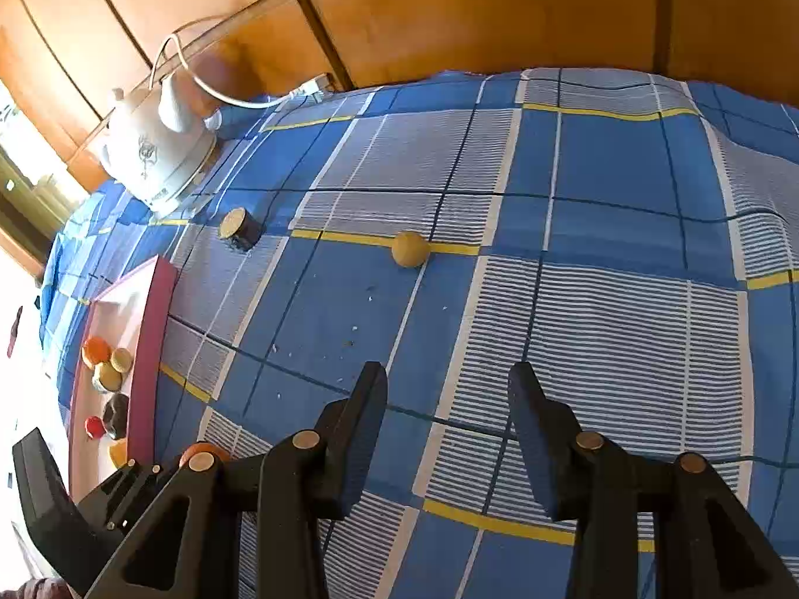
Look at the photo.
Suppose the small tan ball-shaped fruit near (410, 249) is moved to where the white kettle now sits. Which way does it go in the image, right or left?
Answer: left
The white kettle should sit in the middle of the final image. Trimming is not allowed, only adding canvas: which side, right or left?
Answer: left
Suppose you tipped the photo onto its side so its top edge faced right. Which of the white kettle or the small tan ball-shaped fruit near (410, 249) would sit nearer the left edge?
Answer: the small tan ball-shaped fruit
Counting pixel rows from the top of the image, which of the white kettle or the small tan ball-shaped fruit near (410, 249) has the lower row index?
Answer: the white kettle
